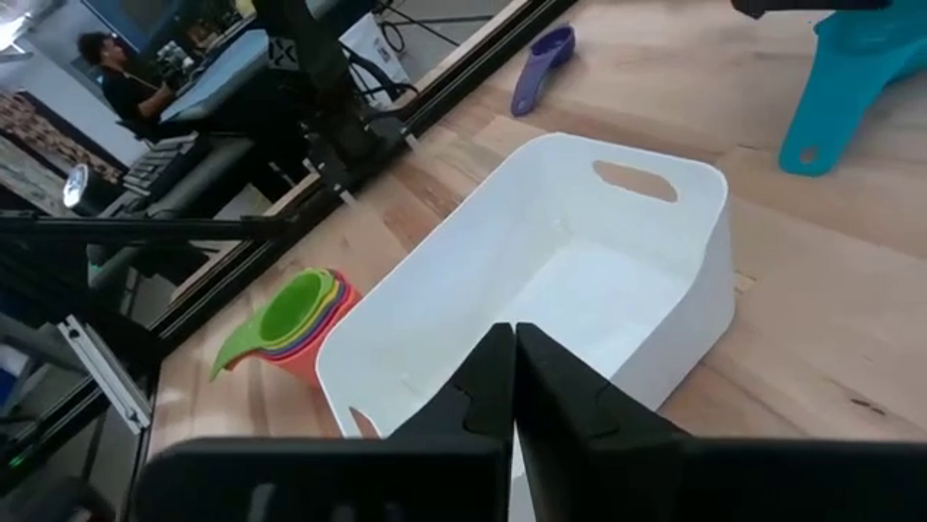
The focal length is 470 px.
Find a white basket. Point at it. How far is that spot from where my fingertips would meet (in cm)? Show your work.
Where the fingertips would meet: at (515, 345), depth ≈ 10.9 cm
White basket: at (590, 260), depth ≈ 31.1 cm
Ahead = object depth − fingertip depth = 31.1 − 10.9 = 20.2 cm
Right of the fingertips ≈ 6.9 cm
Down from the fingertips ≈ -2.2 cm
Total distance = √(ahead² + right² + down²) = √(20.2² + 6.9² + (-2.2)²) = 21.5 cm
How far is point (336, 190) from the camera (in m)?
0.569
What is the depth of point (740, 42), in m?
0.380
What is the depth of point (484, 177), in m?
0.454
